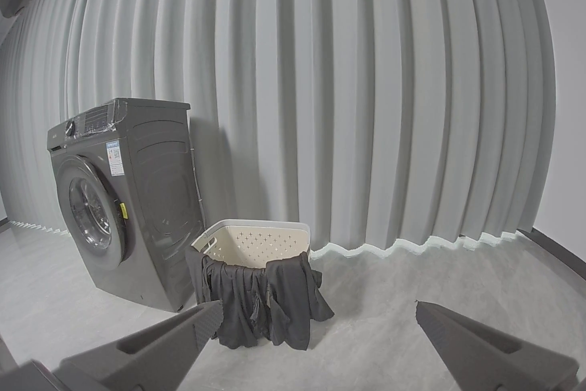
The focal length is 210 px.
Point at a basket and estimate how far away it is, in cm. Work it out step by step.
Position in the image: (257, 240)
Edge pixels: (194, 240), (309, 247)
Size in pixels = sqrt((309 - 194)^2 + (247 - 240)^2) = 115 px
Actual size: about 42.0 cm
Depth = focal length * actual size / size in pixels = 210 * 42.0 / 115 = 76.7 cm
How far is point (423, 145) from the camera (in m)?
1.03
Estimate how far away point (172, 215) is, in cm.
74.6
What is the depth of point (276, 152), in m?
1.01
